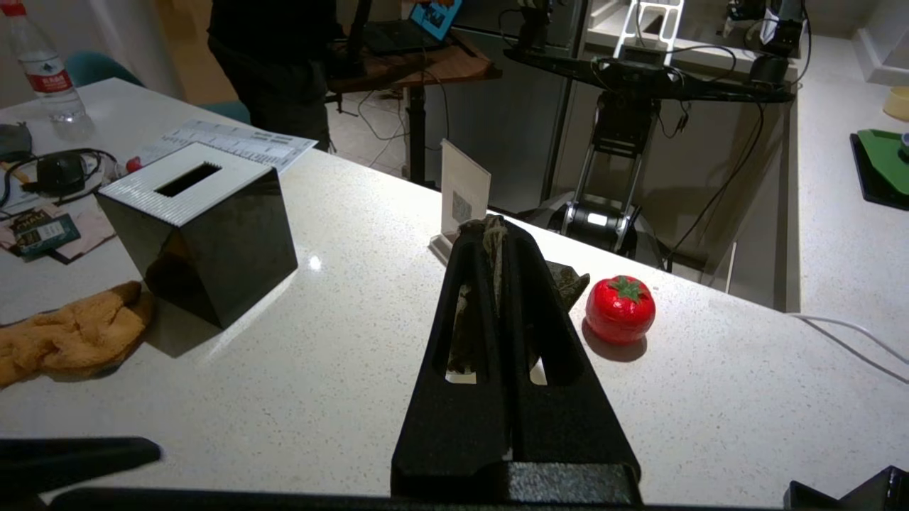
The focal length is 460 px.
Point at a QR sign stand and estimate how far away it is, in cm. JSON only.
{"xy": [463, 198], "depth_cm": 59.5}
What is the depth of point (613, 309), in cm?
51.1
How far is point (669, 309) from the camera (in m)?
0.588
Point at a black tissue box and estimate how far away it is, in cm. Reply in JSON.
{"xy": [198, 235], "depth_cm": 46.9}
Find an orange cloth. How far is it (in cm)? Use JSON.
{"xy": [70, 333], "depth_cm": 48.8}
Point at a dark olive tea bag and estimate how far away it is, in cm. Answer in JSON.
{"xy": [491, 248], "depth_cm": 12.3}
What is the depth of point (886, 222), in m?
0.728
